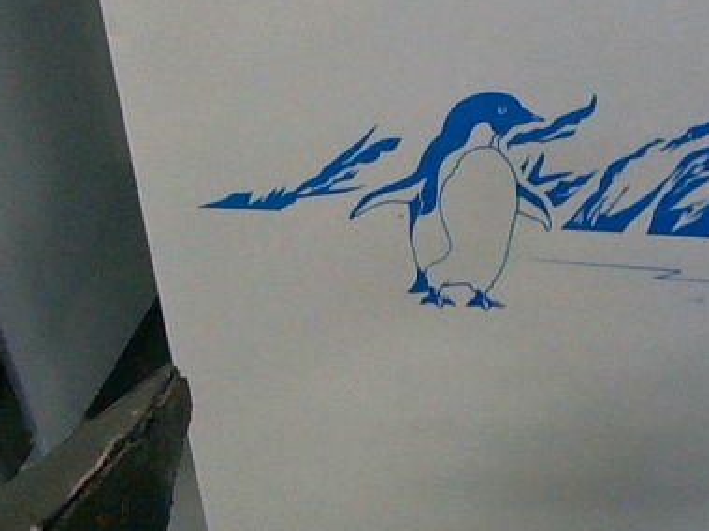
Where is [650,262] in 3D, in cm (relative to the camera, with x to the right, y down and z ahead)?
(14.9, -0.1, 36.6)

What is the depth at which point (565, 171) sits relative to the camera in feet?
1.142

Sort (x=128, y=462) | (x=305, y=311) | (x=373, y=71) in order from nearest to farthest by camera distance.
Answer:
(x=128, y=462), (x=373, y=71), (x=305, y=311)

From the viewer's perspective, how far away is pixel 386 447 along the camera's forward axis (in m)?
0.456

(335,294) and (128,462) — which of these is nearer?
(128,462)

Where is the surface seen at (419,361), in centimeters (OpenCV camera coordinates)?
(3.7, 5.4, 42.0)

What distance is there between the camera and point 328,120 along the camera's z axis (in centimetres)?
35.1

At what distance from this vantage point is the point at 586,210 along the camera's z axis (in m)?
0.357

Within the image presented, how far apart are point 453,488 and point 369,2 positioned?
0.302 meters

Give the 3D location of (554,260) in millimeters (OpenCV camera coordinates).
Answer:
(102, -2, 374)

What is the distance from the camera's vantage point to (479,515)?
482mm

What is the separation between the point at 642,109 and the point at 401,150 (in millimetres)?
113

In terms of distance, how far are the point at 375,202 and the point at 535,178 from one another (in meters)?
0.080

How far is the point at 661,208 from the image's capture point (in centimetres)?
35.0

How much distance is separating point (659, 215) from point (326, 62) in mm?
175

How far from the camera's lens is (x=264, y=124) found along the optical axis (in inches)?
14.12

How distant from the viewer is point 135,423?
0.088 meters

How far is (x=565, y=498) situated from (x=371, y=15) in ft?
1.030

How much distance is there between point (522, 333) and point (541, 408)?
49 millimetres

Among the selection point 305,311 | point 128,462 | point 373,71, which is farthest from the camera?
point 305,311

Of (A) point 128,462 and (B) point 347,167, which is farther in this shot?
(B) point 347,167

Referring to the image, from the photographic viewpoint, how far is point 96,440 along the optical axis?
0.085 metres
